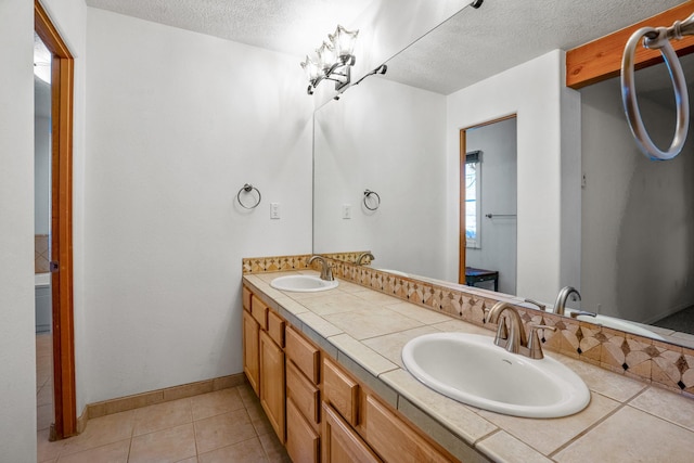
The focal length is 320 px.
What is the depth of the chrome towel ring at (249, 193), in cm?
225.0
